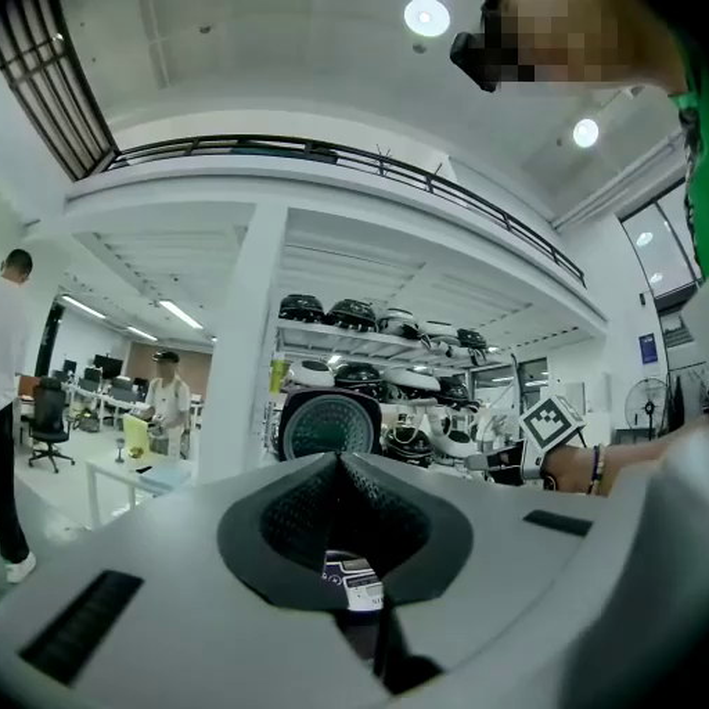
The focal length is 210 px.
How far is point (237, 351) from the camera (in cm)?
98.6
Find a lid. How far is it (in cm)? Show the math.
Pixel: (327, 427)
Endpoints: (278, 426), (380, 417)
Apparent size = sqrt((380 - 278)**2 + (426 - 417)**2) = 102 px
True size ~ 26.3 cm
Distance from the camera = focal length * true size / apparent size = 210 * 26.3 / 102 = 54.1 cm
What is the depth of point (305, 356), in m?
1.828
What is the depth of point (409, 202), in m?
1.396
